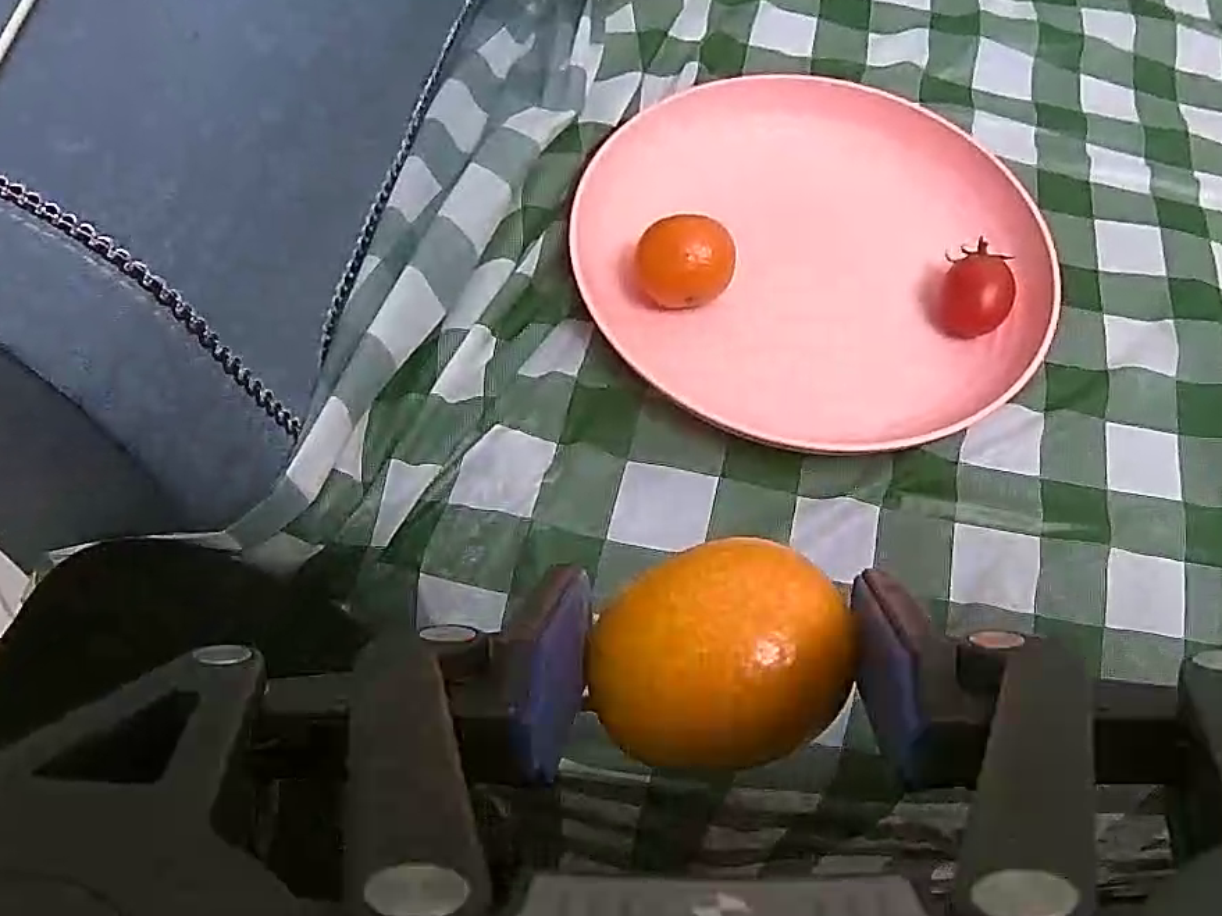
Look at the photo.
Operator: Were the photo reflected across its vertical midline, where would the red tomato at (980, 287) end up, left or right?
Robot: Left.
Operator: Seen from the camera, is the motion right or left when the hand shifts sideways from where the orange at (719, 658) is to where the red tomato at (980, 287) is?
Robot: Right.
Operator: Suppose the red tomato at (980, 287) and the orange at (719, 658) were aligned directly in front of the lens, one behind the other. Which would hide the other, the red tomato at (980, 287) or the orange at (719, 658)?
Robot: The orange.
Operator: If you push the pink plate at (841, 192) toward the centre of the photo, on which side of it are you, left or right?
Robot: Right.
